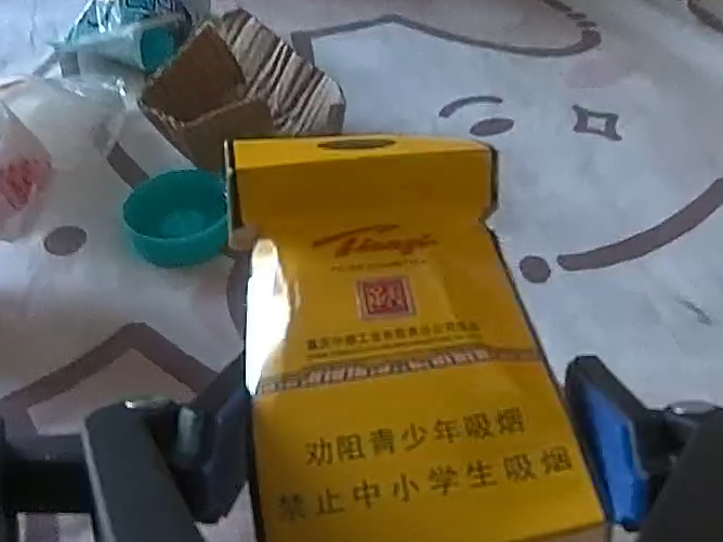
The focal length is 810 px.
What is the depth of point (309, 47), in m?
0.480
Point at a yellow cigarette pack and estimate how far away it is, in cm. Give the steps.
Position in the image: (398, 352)
Edges: (246, 378), (539, 349)
Apparent size = sqrt((539 - 246)^2 + (378 - 349)^2) = 294 px
Real size ≈ 4.5 cm
Depth = focal length * real size / apparent size = 810 * 4.5 / 294 = 12.4 cm
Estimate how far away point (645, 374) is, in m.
0.275
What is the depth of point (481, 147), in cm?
14.9
